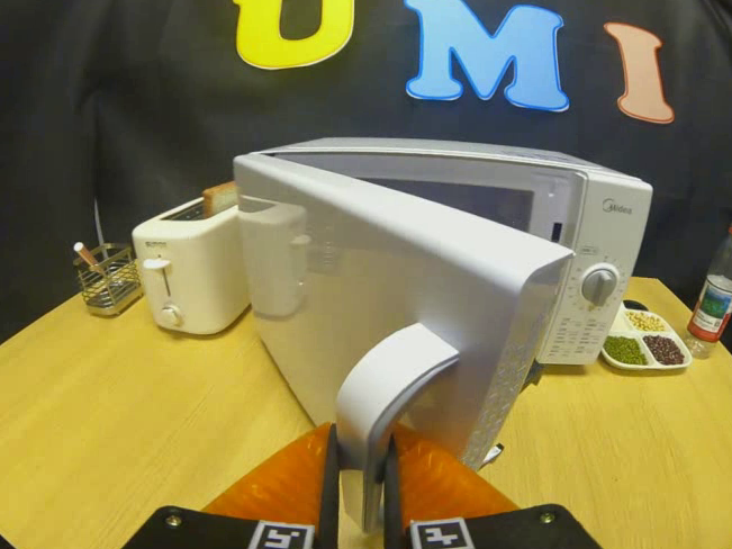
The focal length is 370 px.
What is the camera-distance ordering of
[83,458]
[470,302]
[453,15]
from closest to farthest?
[470,302]
[83,458]
[453,15]

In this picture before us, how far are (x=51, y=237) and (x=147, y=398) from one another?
0.735 metres

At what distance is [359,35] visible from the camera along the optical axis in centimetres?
61.1

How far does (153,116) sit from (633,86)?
3.650 ft

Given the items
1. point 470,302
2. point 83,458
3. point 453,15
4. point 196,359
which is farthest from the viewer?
point 453,15

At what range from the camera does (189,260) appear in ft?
1.311

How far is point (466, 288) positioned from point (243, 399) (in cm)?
31.6

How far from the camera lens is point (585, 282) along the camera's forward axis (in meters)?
0.299

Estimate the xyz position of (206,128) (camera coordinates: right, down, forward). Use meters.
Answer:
(-0.368, -0.390, 0.738)

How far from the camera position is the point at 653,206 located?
0.612 metres

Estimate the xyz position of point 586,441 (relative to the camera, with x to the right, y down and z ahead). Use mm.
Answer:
(206, 176, 263)

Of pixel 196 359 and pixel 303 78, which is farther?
pixel 303 78

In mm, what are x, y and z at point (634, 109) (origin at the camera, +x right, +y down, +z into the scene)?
(568, -403, 545)

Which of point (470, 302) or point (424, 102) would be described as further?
point (424, 102)

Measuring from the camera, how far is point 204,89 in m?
0.693

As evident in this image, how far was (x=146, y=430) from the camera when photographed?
0.932ft

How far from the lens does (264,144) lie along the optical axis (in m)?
0.743

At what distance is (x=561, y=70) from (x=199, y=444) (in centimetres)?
90.0

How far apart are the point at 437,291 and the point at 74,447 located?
38.8 centimetres

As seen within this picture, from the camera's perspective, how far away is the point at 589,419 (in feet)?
0.954

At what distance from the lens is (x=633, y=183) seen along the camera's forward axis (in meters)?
0.247

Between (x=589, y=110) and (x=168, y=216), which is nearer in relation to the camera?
(x=168, y=216)

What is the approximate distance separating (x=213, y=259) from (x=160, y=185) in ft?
1.855
